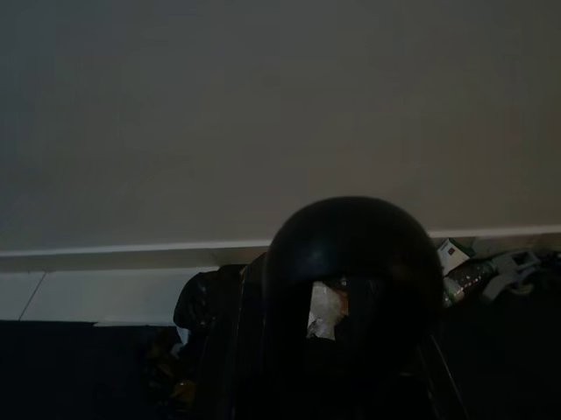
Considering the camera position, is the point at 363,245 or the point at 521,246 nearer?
the point at 363,245

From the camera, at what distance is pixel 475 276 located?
73.5cm

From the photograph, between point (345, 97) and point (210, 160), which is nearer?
point (345, 97)

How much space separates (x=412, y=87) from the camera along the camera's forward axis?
20.52 inches

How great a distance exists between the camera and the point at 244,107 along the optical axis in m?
0.560

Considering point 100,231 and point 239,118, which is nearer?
point 239,118

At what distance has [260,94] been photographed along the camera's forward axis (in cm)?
54.3

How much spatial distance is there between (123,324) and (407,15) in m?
0.850

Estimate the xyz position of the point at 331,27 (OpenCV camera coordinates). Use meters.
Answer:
(0.062, -0.239, 0.465)

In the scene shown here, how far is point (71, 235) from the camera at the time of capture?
858 mm

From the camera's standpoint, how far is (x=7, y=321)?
0.899m

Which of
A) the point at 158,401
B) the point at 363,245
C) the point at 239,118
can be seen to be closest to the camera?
the point at 363,245

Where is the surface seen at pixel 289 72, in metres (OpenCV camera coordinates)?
(0.007, -0.199, 0.515)

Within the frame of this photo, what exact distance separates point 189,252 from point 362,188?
17.47 inches

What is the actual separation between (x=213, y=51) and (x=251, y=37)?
0.058 m

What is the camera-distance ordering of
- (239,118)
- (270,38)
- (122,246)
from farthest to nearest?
(122,246), (239,118), (270,38)

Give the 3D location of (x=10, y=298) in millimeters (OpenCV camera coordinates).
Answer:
(-729, 238, 940)

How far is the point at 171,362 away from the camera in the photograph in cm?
70.6

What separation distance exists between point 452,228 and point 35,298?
104.6cm

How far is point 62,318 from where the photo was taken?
2.888 ft

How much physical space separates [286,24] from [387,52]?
14.3 cm

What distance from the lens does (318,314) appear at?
0.748m

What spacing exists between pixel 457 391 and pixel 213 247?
31.64 inches
